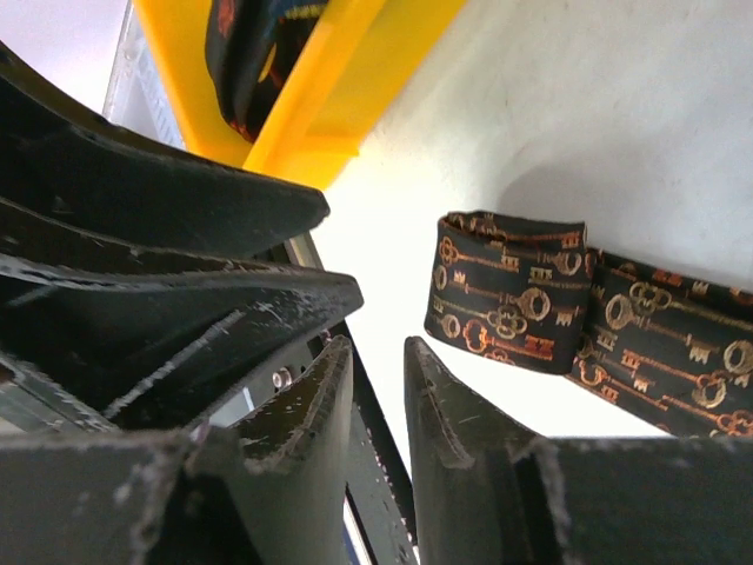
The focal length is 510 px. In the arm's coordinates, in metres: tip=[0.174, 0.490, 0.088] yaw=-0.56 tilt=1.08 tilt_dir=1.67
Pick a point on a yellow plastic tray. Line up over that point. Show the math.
Yellow plastic tray: pixel (331, 126)
Spot straight below the gripper: (467, 324)
Error right in the image ≈ -0.079 m
Error up in the image ≈ 0.078 m
Image right, in the arm's axes = (cos(yaw), sin(yaw)) = (cos(-0.56), sin(-0.56)) = (0.847, -0.531)
Image up, in the arm's axes = (-sin(yaw), cos(yaw)) = (0.531, 0.847)
Move = error right · image right + error up · image up = -0.079 · (0.847, -0.531) + 0.078 · (0.531, 0.847) = (-0.025, 0.108) m
New position = tip + move = (0.174, 0.490) + (-0.025, 0.108) = (0.149, 0.598) m
Distance to move = √((-0.025)² + 0.108²) = 0.111 m
Lined up before moving (within 0.02 m)? 0.111 ≥ 0.02, so no
